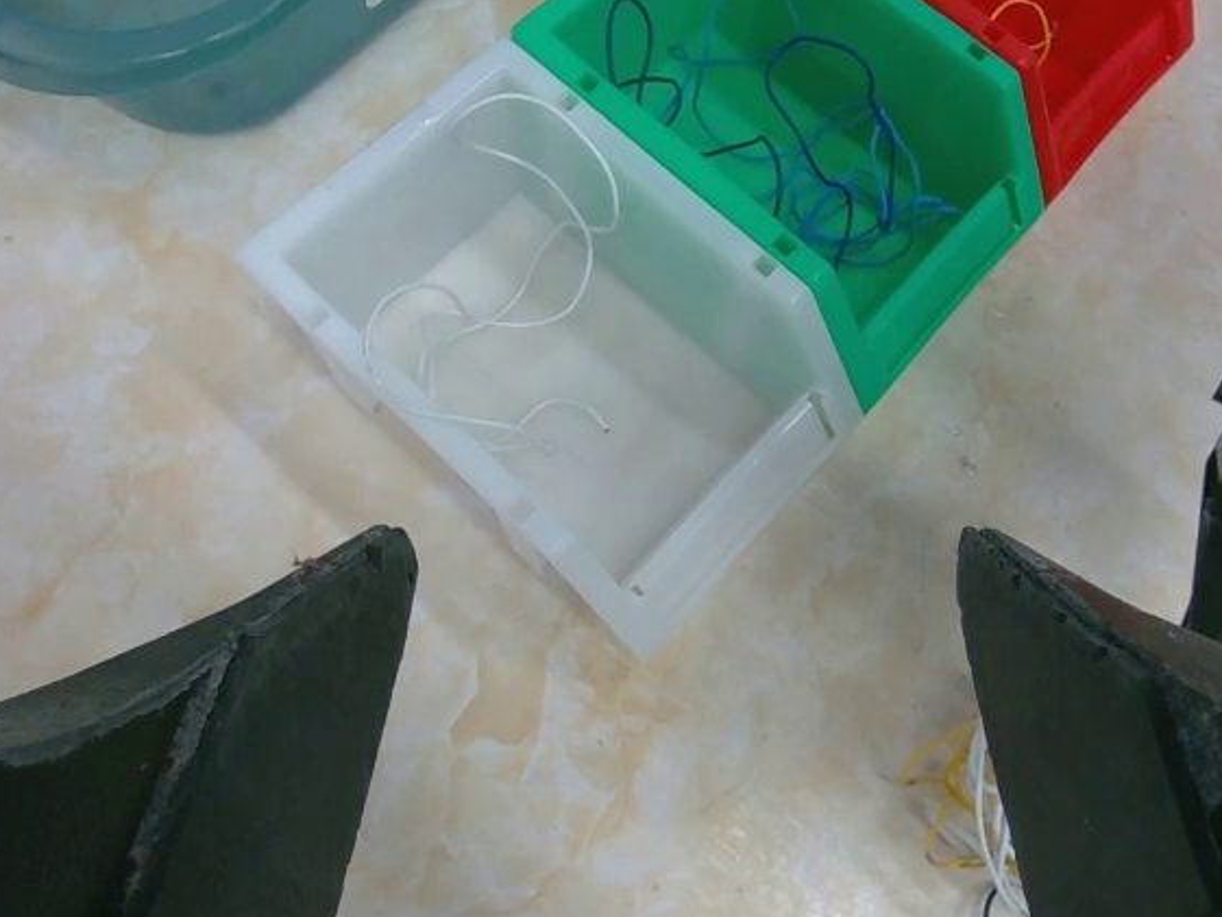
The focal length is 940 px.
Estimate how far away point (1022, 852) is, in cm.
12.1
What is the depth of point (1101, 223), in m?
0.416
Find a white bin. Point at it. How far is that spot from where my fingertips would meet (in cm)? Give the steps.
Where the fingertips would meet: at (681, 556), depth ≈ 14.9 cm
White bin: at (689, 347), depth ≈ 37.9 cm
Forward = object depth - fingertip depth = 37.9 - 14.9 = 23.0 cm
Right of the fingertips ≈ 0.3 cm
Down from the fingertips ≈ -5.4 cm
Total distance = √(forward² + right² + down²) = √(23.0² + 0.3² + (-5.4)²) = 23.6 cm
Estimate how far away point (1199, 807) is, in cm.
7.9
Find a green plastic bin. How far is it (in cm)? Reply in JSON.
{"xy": [952, 94], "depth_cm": 35.3}
